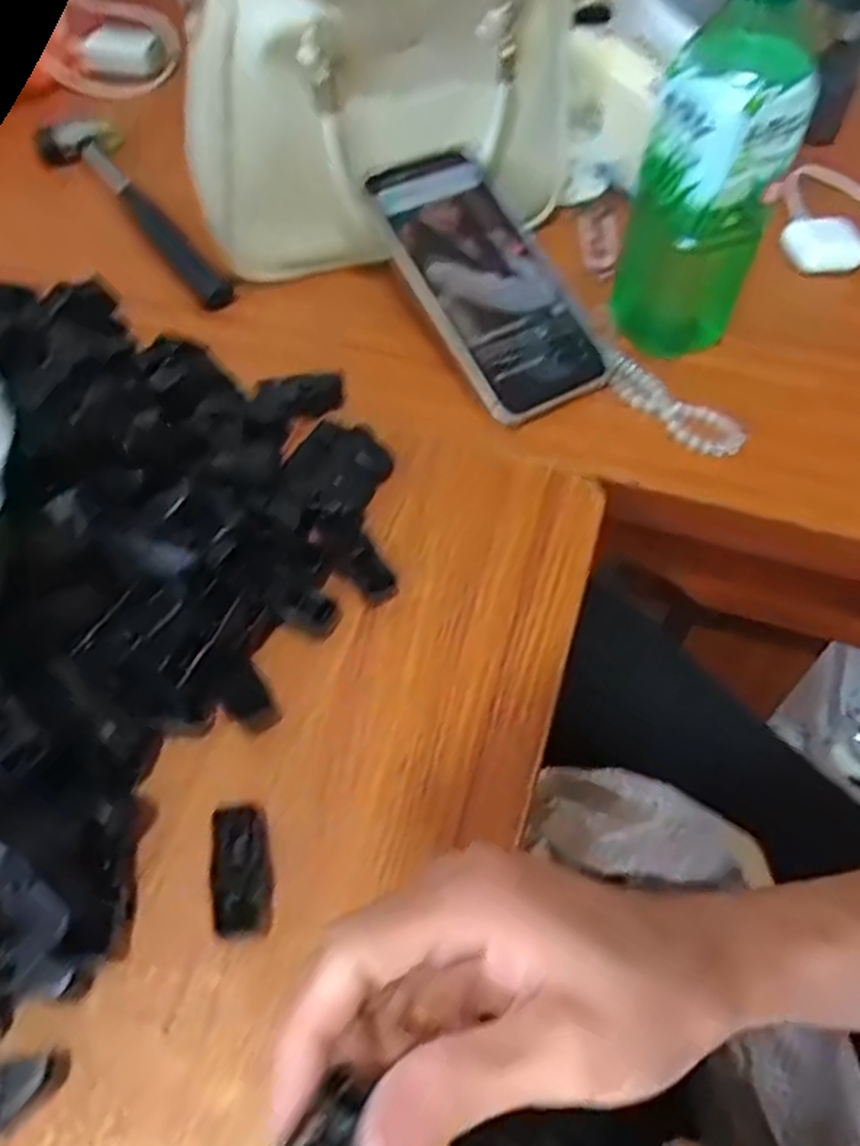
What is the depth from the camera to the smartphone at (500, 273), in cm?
46.6
